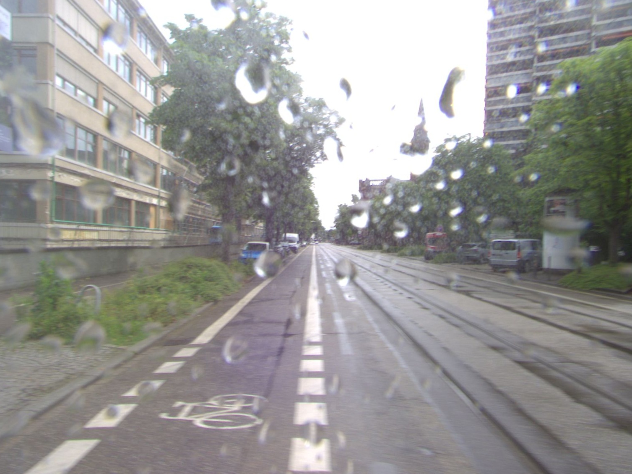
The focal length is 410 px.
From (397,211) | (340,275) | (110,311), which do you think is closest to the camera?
(110,311)

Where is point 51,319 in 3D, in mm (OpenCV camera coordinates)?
(-3989, 1201, 6027)

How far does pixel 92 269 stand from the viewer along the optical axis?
13.4 meters

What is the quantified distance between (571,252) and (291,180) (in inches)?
675

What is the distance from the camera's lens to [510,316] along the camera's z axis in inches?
348

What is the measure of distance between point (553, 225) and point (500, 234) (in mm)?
24241

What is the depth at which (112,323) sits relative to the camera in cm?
654

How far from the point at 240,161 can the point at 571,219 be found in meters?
16.7

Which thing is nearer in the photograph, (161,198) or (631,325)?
(631,325)

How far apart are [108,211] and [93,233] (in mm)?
3201

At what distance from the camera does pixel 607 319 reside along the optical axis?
8.98 meters

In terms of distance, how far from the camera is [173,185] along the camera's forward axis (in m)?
48.4

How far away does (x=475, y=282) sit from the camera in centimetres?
1722

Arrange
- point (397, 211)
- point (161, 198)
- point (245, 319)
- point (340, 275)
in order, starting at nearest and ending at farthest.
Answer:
point (245, 319), point (340, 275), point (161, 198), point (397, 211)

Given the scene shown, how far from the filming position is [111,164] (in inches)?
1309

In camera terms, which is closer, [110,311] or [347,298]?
[110,311]

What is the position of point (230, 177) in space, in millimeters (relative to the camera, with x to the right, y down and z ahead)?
(-3326, -2214, 15882)

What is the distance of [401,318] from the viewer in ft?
27.0

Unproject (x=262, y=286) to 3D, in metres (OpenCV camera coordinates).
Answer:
(-1.78, 1.58, 13.61)

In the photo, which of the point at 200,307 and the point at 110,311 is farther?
the point at 200,307

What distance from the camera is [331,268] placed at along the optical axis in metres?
23.4

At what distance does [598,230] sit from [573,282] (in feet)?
33.6

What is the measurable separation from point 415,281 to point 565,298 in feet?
17.1
